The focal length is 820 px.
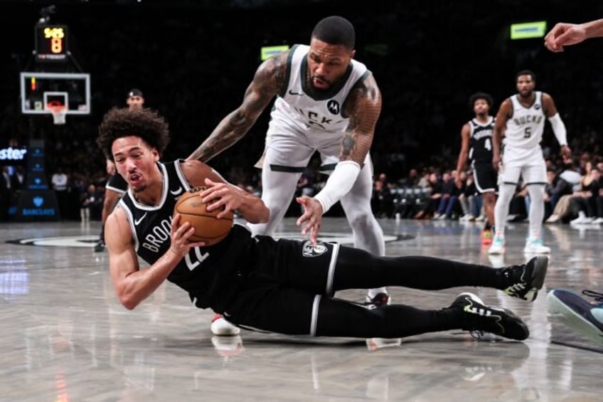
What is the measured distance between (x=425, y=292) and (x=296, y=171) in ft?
4.25

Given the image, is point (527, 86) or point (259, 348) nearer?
point (259, 348)

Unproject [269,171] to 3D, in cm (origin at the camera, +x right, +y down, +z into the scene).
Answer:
(-17, -15, 436)

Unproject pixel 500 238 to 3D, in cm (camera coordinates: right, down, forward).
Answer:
(194, 37, 798)

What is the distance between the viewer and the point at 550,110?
821 centimetres

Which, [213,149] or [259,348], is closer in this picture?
[259,348]

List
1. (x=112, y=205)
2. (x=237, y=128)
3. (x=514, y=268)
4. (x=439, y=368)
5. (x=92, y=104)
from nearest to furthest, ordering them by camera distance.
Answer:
(x=439, y=368), (x=514, y=268), (x=237, y=128), (x=112, y=205), (x=92, y=104)

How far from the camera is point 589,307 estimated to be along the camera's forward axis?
3.02 m

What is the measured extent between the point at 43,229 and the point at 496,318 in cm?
1178

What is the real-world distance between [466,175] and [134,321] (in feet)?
46.4

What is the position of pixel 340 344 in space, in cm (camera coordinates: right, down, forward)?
(16, 59, 339)

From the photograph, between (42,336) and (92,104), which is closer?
(42,336)

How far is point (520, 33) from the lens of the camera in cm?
2212

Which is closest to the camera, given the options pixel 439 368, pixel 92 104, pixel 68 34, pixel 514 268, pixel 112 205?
pixel 439 368

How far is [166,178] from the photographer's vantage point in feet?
11.0

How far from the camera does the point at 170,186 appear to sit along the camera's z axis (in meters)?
3.33

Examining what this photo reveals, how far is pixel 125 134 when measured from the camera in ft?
11.0

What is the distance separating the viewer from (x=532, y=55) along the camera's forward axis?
22.8m

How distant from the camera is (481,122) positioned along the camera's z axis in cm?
977

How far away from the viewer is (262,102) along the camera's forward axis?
13.4 ft

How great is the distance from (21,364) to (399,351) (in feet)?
4.64

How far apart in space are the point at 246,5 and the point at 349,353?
2531 cm

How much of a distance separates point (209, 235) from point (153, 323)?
3.35ft
